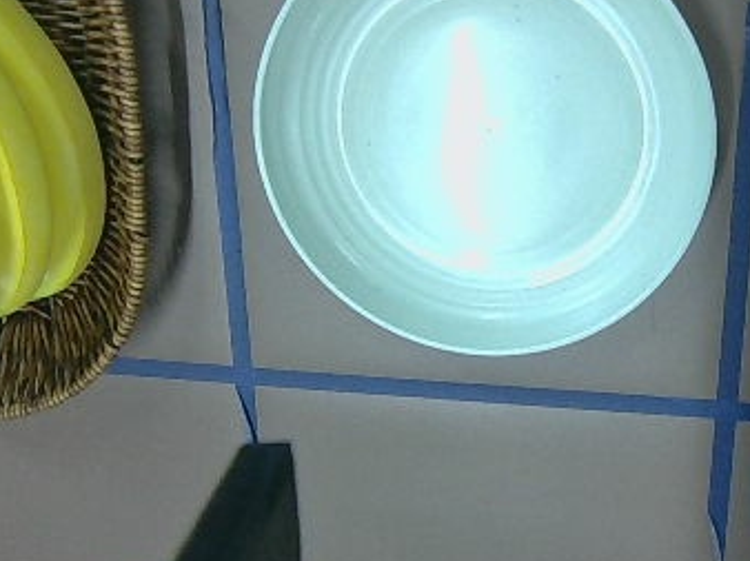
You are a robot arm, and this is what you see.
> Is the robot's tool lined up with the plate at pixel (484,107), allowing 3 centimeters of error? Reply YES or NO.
NO.
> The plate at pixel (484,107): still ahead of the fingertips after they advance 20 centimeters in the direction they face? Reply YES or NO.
YES.
